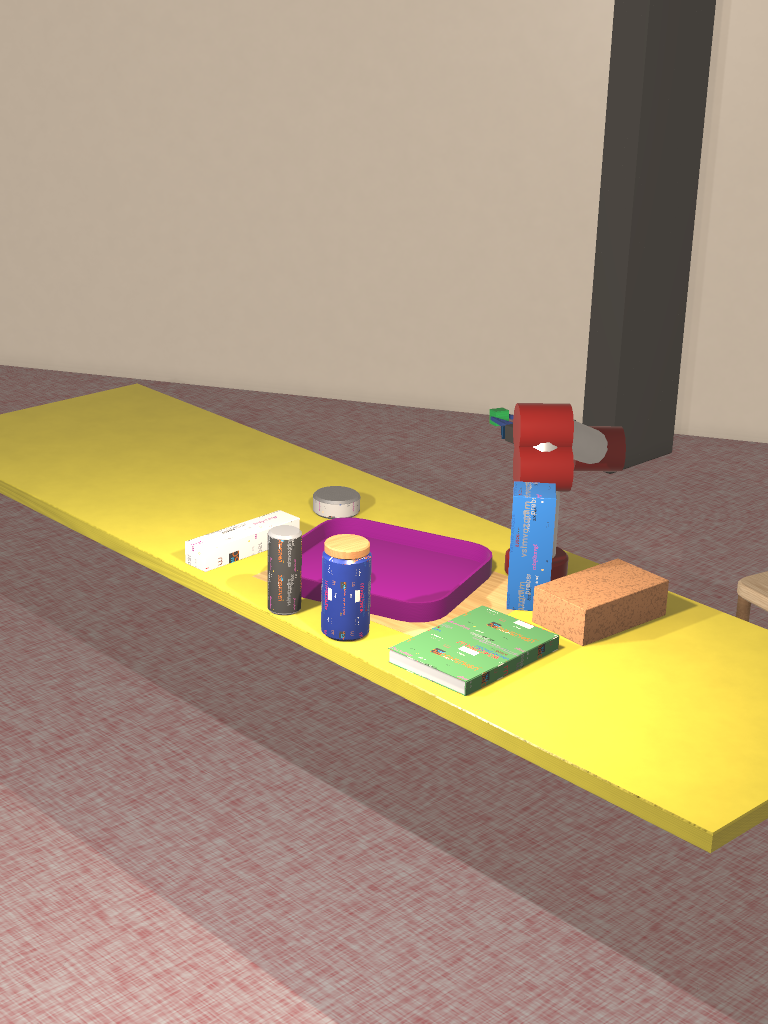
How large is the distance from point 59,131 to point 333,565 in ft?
12.769

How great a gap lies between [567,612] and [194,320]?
3.756 m

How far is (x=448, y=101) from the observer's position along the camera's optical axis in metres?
5.631

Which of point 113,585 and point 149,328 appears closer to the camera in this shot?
point 113,585

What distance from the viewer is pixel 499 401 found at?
19.541 feet

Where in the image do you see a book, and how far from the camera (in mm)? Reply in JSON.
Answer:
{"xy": [473, 650], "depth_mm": 2501}

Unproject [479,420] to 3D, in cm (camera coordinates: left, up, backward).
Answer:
(-33.3, 31.9, -592.0)

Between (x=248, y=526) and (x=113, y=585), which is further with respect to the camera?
(x=113, y=585)

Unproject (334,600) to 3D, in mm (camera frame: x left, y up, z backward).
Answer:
(74, -132, -2542)

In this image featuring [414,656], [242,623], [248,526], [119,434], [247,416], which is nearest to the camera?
[414,656]

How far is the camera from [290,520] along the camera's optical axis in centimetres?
291.4

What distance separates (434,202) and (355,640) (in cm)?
342.9

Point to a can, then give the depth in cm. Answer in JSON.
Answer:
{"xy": [336, 502], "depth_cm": 301.7}

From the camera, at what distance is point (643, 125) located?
5054mm

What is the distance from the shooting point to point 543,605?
2.625 m

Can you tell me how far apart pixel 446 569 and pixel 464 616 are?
22.9 centimetres

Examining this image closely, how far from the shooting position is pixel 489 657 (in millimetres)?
2481

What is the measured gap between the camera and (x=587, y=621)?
2566 mm

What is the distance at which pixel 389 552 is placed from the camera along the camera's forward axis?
2889mm
